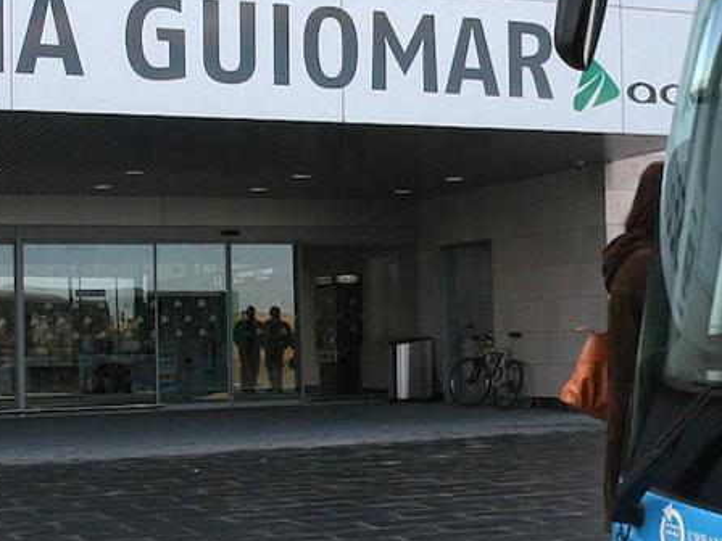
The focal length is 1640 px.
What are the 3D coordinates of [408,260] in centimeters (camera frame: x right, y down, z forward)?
(76, -16, 2584)

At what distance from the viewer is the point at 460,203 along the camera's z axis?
23.9 m

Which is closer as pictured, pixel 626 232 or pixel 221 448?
pixel 626 232

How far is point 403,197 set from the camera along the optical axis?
25.2m

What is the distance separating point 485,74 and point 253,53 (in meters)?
2.40

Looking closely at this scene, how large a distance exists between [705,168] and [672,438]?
0.61 meters

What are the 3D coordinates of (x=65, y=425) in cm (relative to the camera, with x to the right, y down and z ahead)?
(-370, 197, 2129)

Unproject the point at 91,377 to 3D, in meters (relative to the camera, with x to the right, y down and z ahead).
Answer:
(-3.98, 1.60, 25.08)

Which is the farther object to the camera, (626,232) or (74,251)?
(74,251)

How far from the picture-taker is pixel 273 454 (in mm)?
15765

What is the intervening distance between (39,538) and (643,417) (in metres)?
7.10

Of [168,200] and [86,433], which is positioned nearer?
[86,433]

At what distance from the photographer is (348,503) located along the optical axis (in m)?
11.5

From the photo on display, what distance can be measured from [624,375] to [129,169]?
55.2 feet

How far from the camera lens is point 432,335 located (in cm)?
2480

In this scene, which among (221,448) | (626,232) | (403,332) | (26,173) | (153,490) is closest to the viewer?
(626,232)

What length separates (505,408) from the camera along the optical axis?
71.3ft

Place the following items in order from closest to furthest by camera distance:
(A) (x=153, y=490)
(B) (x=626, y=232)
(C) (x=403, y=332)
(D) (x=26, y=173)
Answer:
(B) (x=626, y=232)
(A) (x=153, y=490)
(D) (x=26, y=173)
(C) (x=403, y=332)

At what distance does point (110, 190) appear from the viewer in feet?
77.4

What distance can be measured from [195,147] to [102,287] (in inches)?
266

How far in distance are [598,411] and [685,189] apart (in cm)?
176

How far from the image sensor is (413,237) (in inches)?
1012

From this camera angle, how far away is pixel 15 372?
969 inches
